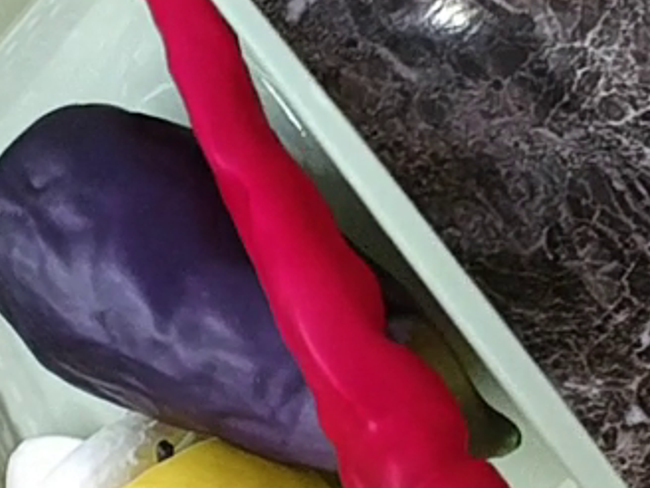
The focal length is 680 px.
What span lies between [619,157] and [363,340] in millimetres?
105

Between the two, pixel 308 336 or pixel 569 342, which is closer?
pixel 308 336

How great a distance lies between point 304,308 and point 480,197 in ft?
0.300

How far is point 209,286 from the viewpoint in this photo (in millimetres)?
134

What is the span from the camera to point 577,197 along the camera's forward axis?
0.571ft

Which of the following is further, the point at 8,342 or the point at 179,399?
the point at 8,342

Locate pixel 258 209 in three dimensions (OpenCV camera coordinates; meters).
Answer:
(-0.012, -0.006, 0.119)

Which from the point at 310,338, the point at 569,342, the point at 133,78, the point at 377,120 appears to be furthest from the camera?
the point at 133,78

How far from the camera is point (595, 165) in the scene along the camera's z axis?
17.3 centimetres

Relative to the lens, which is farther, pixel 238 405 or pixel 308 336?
pixel 238 405

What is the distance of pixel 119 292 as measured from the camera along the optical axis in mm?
139

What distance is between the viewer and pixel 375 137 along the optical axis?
198mm

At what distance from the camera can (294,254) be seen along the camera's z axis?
11.3 cm

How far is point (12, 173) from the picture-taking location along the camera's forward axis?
15.6cm

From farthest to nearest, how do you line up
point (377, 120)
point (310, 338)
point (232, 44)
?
1. point (377, 120)
2. point (232, 44)
3. point (310, 338)

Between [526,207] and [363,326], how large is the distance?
0.090m

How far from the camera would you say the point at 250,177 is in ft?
0.396

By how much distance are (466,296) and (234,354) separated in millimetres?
51

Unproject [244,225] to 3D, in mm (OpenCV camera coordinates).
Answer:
(-14, -3, 122)

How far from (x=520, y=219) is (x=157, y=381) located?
0.104 m

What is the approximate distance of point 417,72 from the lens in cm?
19.5

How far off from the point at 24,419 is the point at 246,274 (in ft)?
0.514

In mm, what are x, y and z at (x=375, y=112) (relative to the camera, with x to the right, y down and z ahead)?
(15, -39, 199)
